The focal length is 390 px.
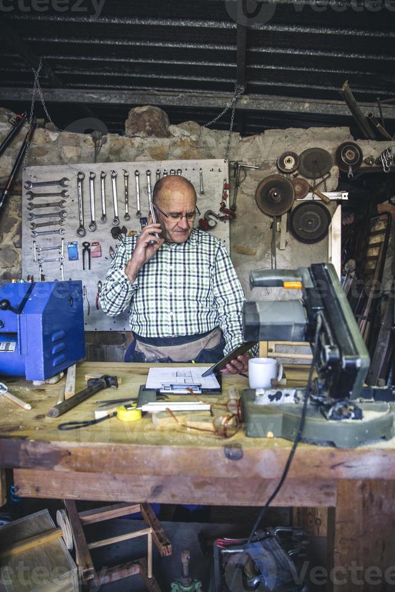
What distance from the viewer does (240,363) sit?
6.45 feet

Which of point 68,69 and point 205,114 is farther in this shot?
point 205,114

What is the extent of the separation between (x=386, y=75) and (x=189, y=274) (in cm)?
238

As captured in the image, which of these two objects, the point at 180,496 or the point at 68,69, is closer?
the point at 180,496

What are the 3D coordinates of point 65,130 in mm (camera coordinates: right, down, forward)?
(-1378, -1731, 4102)

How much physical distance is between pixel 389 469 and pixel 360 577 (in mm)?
340

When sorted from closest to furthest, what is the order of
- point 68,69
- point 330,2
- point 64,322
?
point 64,322
point 330,2
point 68,69

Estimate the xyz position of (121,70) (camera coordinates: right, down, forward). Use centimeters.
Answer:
(-66, -196, 342)

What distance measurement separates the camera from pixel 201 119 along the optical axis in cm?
437

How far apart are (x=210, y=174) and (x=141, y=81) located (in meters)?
1.08

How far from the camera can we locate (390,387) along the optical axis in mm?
1252

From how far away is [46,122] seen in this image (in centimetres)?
388

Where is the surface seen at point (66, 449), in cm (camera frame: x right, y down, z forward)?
(-37, 44, 112)

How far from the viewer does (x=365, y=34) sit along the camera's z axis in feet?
8.82

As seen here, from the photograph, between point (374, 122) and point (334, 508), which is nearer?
point (334, 508)

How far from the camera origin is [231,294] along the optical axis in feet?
8.56

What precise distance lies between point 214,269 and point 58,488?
1.79 meters

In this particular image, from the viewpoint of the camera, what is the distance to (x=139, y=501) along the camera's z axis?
1.13 m

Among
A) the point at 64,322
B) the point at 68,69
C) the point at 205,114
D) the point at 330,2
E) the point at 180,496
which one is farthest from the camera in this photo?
the point at 205,114

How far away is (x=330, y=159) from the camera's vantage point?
3.62 metres

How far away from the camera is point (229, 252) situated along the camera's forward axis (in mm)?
3621

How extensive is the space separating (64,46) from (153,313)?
2.27 m

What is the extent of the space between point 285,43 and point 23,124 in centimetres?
248
